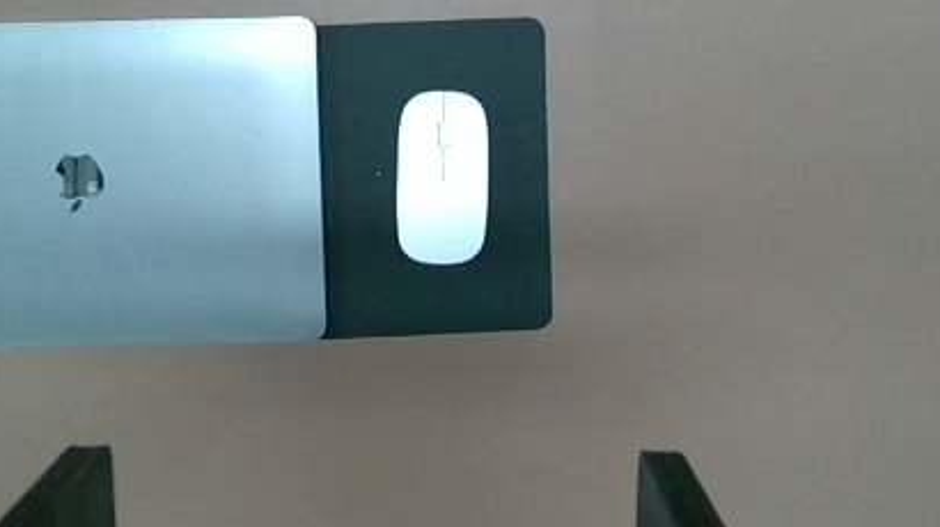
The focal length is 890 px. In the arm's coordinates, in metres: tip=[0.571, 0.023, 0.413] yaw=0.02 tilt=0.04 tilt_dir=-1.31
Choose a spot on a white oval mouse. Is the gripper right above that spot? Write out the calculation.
White oval mouse: pixel (443, 177)
Spot straight below the gripper: (412, 151)
Error right in the image: about 0.020 m
Error up in the image: about -0.017 m
Image right, in the arm's axes = (cos(yaw), sin(yaw)) = (cos(0.02), sin(0.02)) = (1.000, 0.020)
Image up, in the arm's axes = (-sin(yaw), cos(yaw)) = (-0.020, 1.000)
Move = error right * image right + error up * image up = 0.020 * (1.000, 0.020) + (-0.017) * (-0.020, 1.000) = (0.020, -0.017) m
Target = tip + move = (0.571, 0.023) + (0.020, -0.017) = (0.591, 0.006) m
Length of the move = sqrt(0.020^2 + (-0.017)^2) = 0.026 m
Lined up (within 0.02 m)? 0.026 >= 0.02, so no
